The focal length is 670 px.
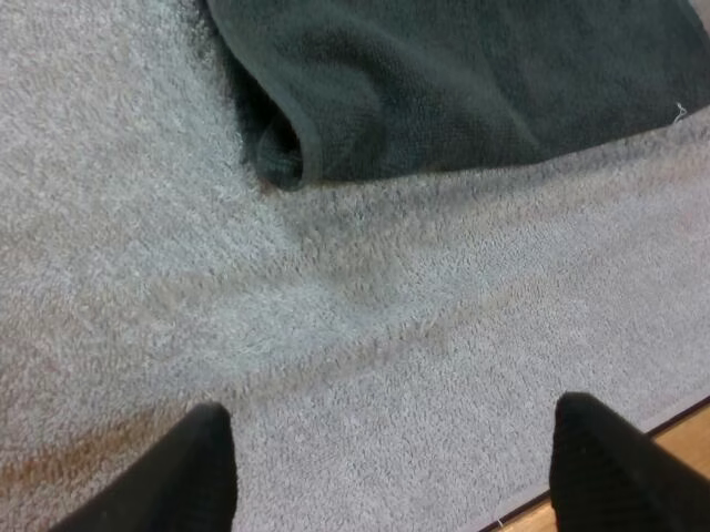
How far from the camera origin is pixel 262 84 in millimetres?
281

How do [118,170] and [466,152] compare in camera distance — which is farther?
[466,152]

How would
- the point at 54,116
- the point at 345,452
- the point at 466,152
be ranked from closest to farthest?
the point at 54,116 → the point at 345,452 → the point at 466,152

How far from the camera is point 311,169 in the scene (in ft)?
0.945

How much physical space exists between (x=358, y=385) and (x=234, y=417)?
0.056m

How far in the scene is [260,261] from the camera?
11.09 inches

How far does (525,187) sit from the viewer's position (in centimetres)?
34.8

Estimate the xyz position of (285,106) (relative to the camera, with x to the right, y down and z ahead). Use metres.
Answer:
(-0.035, -0.071, 0.280)

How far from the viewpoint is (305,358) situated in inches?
11.28

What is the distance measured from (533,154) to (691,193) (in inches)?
4.73

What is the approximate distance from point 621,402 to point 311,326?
7.18 inches

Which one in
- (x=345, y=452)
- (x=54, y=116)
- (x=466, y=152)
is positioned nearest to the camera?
(x=54, y=116)

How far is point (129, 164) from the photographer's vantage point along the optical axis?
262 mm

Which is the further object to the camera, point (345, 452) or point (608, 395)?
point (608, 395)

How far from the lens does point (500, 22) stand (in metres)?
0.350

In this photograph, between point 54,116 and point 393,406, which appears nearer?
point 54,116

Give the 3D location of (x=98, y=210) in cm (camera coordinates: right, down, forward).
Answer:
(-10.2, -2.6, 25.6)

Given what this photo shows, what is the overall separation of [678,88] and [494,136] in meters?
0.144

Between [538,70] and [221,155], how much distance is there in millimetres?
180

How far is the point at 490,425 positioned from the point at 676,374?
130 mm

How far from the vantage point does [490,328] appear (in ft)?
1.087

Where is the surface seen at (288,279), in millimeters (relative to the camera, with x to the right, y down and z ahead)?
(-34, 0, 287)

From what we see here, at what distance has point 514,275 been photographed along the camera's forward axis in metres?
0.340
